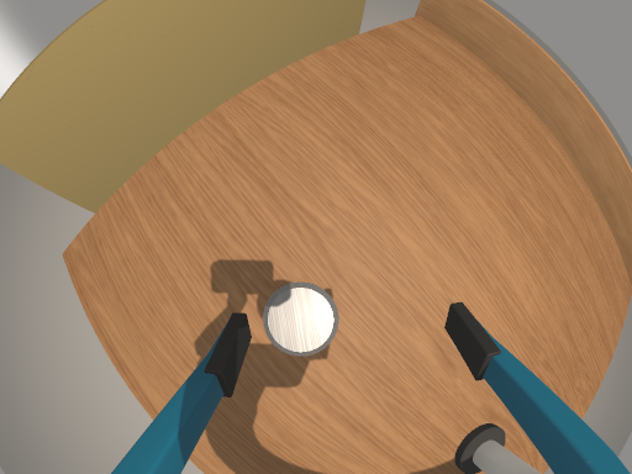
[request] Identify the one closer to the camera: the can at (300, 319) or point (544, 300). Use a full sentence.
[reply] Of the can at (300, 319) and point (544, 300), the camera is closer to the can at (300, 319).
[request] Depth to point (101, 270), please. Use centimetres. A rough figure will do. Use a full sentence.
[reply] Measured from the camera, point (101, 270) is 30 centimetres away.
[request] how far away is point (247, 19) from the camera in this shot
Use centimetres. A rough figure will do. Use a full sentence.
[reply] Point (247, 19) appears at a camera distance of 41 centimetres.
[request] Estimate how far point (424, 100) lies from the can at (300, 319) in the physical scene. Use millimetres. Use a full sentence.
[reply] The real-world distance between the can at (300, 319) and point (424, 100) is approximately 411 millimetres.
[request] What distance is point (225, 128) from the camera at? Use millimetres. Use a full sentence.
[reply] The z-distance from the camera to point (225, 128) is 352 millimetres.
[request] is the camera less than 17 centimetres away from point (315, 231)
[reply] No.
